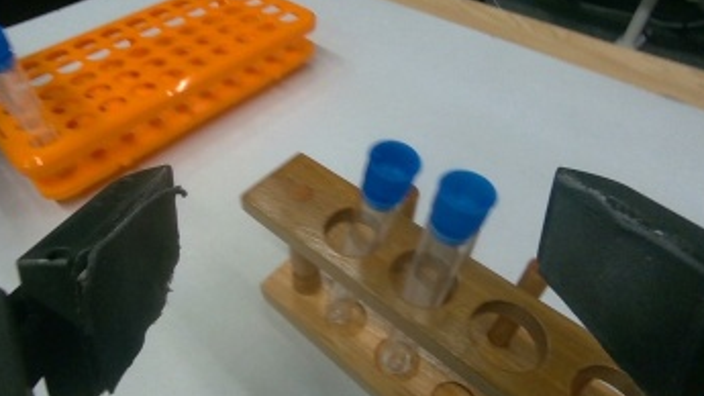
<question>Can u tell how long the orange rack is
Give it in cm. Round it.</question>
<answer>24</answer>
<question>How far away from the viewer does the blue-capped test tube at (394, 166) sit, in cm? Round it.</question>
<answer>14</answer>
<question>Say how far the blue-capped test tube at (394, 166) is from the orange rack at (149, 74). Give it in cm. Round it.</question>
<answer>23</answer>
